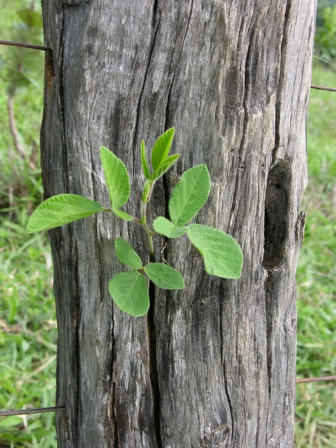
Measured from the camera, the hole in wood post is 0.555 meters away.
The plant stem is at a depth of 0.490 meters.
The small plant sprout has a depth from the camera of 0.485 meters.
